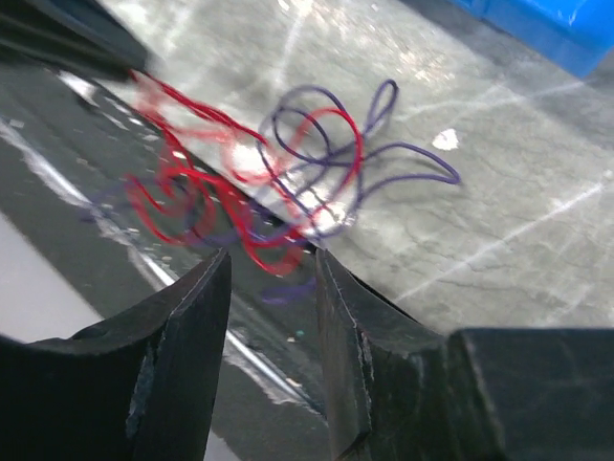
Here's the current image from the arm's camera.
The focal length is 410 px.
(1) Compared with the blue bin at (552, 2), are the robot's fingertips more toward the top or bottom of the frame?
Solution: Bottom.
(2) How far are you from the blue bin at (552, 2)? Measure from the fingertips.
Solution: 11.4 cm.
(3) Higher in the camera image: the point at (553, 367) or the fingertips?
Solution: The fingertips.
